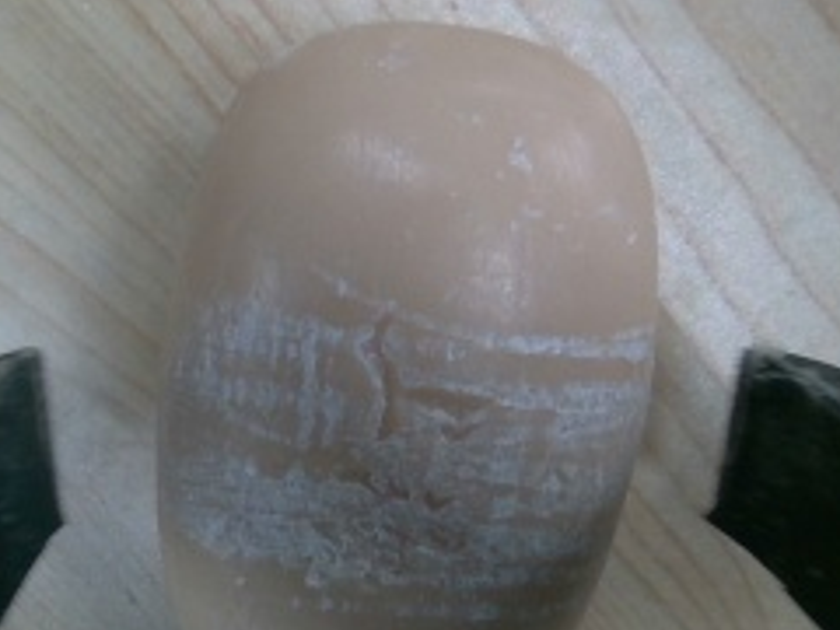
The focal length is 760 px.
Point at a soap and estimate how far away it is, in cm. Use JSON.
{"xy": [411, 351], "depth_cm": 7.3}
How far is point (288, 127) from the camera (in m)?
0.07
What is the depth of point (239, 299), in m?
0.07
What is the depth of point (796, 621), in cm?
11.6
